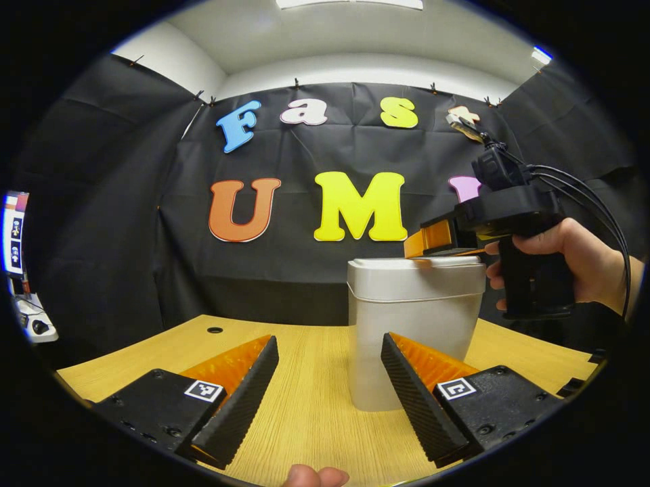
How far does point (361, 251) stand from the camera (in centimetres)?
73.1

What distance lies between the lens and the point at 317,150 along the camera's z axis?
0.78 meters

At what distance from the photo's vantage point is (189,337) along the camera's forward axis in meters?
0.47

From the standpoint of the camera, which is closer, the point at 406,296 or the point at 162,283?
the point at 406,296

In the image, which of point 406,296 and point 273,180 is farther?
point 273,180

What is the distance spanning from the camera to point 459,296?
0.712 feet

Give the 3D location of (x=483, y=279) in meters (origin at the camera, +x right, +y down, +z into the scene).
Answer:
(0.199, 0.052, 0.217)

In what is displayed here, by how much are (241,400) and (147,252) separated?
2.905 ft

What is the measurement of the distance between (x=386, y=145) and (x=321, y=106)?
37.3 centimetres

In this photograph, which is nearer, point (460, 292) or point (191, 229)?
point (460, 292)

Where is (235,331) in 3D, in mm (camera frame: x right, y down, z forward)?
(-279, 305, 578)

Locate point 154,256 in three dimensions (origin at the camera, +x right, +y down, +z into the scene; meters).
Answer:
(-0.693, 0.057, 0.675)

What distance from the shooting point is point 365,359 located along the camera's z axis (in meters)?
0.24

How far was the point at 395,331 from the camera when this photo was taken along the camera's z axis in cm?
22.3

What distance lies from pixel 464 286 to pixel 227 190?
0.83 m

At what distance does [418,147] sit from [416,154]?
0.05 metres

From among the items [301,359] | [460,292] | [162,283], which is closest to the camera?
[460,292]

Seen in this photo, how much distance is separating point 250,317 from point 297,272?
26.4 centimetres

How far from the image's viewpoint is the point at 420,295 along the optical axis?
0.22 m

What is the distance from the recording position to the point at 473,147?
2.332ft

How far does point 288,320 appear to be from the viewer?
2.330ft

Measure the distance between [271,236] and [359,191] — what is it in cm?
36.7

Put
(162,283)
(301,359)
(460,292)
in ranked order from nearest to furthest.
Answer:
(460,292), (301,359), (162,283)
